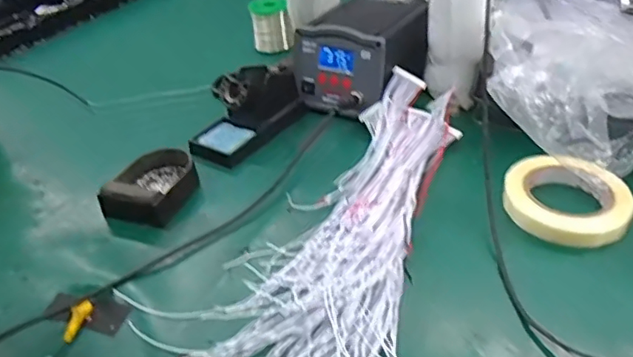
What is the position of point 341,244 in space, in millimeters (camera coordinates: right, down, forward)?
(22, 59, 503)

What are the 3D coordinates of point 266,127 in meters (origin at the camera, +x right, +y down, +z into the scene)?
(-0.061, -0.062, 0.675)

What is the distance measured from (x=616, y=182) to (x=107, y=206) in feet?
1.702

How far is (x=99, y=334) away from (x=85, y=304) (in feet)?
0.112

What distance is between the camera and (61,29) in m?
1.021

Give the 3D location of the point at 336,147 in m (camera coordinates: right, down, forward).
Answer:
(0.024, -0.037, 0.651)

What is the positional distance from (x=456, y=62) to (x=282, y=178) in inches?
10.40

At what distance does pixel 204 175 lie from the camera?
63.3 cm

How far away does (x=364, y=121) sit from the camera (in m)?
0.667

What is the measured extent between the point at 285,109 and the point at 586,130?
337 millimetres

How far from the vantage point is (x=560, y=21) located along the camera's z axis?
63.8cm

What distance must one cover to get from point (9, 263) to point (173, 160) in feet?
0.636

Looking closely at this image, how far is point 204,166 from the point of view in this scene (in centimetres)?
64.5

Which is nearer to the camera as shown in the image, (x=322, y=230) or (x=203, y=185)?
(x=322, y=230)

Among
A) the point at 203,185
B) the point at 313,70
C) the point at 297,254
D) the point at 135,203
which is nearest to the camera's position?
the point at 297,254

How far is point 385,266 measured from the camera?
1.591 feet

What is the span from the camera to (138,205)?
0.560 m

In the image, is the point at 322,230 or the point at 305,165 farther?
the point at 305,165

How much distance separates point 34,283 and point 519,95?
19.50 inches

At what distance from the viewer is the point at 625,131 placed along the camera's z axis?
54.2 cm

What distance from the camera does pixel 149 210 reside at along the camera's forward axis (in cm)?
55.9

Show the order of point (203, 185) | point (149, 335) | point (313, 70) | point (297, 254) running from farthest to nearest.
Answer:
1. point (313, 70)
2. point (203, 185)
3. point (297, 254)
4. point (149, 335)

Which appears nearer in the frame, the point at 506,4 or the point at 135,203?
the point at 135,203
